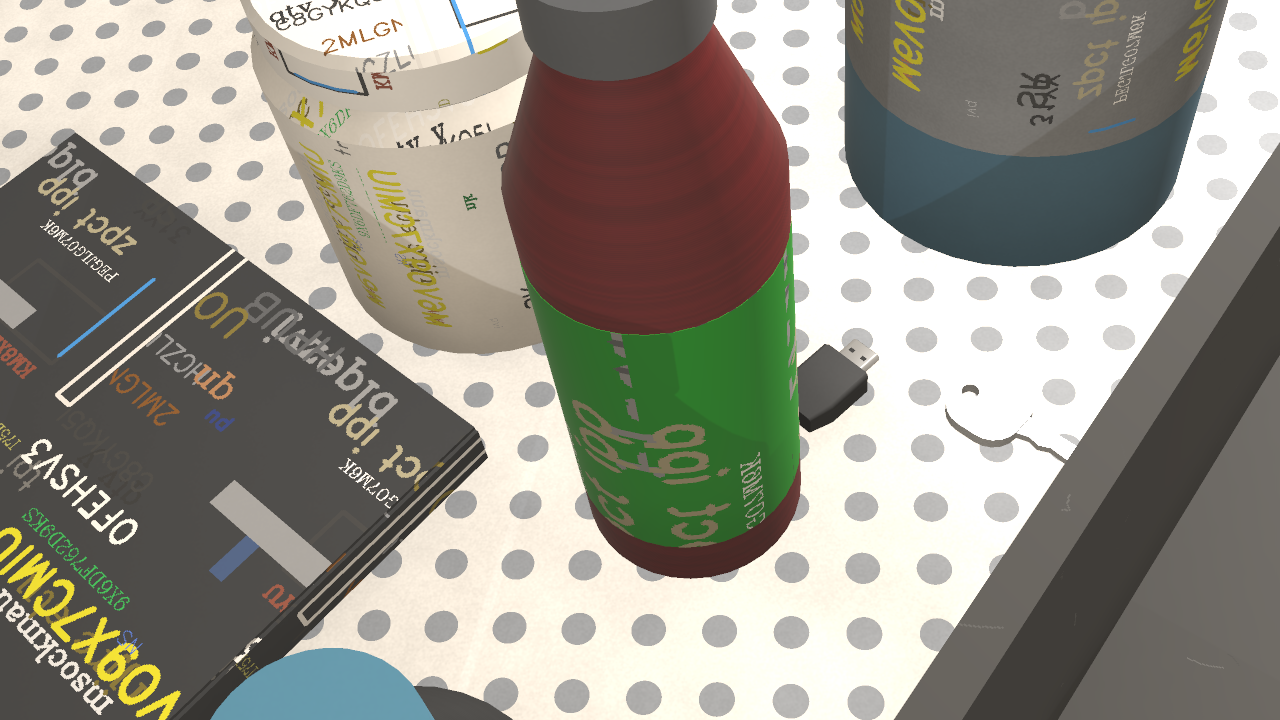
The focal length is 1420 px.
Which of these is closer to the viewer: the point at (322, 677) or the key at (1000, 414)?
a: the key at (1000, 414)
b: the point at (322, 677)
b

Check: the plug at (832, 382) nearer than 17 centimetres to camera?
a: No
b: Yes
a

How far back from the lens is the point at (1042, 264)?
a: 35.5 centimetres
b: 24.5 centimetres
a

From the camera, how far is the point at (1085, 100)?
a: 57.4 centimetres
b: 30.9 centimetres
b

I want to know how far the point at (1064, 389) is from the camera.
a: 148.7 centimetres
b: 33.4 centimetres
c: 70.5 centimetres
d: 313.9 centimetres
b

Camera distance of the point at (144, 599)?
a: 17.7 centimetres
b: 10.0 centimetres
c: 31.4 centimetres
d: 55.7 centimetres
c

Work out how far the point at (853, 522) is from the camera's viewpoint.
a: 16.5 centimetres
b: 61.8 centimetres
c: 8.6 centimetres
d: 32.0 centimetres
d

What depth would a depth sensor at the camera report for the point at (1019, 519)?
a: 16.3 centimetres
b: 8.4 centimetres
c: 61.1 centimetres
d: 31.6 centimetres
d

